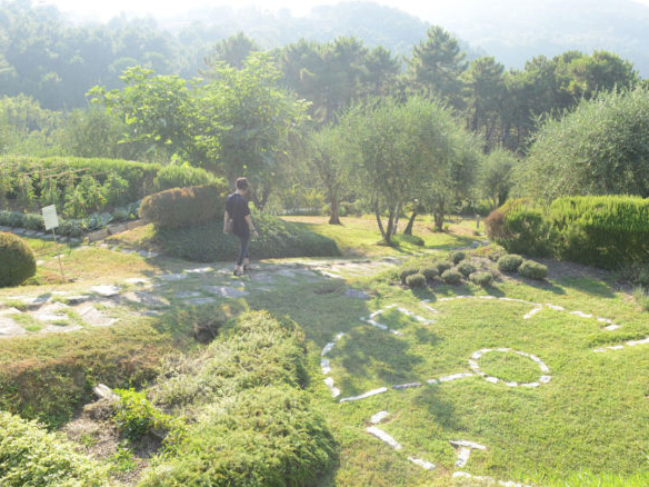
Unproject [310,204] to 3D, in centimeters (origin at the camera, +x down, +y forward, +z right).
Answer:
(-380, 4098, -131)

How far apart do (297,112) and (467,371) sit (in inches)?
465

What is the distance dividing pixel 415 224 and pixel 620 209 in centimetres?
2455

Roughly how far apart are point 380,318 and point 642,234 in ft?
20.7

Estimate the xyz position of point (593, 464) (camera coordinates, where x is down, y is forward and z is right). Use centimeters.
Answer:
(217, 415, 265)

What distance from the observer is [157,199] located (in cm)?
1280

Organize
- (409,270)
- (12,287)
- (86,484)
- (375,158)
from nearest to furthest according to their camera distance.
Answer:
(86,484), (12,287), (409,270), (375,158)

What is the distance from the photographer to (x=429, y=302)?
9048 mm

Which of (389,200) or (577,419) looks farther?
(389,200)

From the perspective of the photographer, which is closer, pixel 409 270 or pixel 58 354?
pixel 58 354

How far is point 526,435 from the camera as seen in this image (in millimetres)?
4602

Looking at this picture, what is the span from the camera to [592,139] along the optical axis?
45.4ft

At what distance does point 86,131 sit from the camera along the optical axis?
3453 centimetres

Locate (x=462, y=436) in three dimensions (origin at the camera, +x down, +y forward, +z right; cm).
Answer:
(212, 466, 152)

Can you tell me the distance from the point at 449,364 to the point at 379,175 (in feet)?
45.5

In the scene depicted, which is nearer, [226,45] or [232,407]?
[232,407]

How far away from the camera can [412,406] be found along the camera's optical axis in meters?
5.23

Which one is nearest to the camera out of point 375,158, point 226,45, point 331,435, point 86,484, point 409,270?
point 86,484

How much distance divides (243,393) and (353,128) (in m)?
16.9

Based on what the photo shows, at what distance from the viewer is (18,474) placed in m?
3.34

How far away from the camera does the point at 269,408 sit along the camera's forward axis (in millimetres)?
4603

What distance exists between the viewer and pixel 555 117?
4719 centimetres

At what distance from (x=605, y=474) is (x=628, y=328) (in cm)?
446
